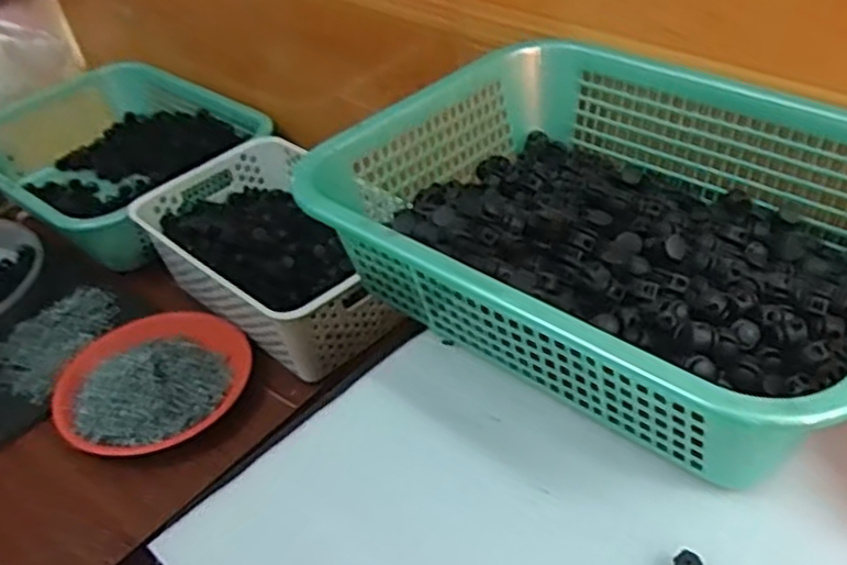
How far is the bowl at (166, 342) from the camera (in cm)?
81.6
